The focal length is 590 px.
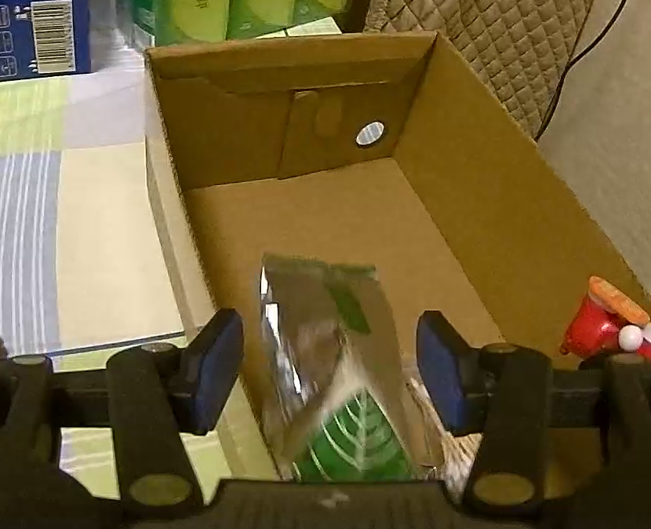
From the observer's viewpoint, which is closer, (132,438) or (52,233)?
(132,438)

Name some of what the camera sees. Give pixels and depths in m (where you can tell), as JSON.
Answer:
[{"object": "toy", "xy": [646, 342]}, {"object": "open cardboard box", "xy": [505, 169], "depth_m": 0.364}]

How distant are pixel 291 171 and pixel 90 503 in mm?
402

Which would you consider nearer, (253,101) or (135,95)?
(253,101)

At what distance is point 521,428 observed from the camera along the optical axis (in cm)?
7.7

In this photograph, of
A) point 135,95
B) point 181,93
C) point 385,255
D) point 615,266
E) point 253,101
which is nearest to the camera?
point 615,266

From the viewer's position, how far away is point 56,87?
45.8 centimetres

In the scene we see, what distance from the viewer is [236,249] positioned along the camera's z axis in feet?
1.330

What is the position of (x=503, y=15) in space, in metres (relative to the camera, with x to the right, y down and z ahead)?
(0.253, -0.344, 0.741)

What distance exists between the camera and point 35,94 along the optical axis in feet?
1.470

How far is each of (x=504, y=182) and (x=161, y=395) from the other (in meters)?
0.322

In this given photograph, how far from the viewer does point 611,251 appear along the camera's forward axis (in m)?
0.295

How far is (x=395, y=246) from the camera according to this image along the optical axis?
437mm

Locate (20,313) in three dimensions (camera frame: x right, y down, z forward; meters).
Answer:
(-0.195, 0.037, 0.341)

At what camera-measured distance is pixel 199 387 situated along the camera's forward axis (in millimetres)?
106

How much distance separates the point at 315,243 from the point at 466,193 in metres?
0.114

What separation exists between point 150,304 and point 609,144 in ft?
2.526

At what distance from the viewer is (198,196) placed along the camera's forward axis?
0.422 meters
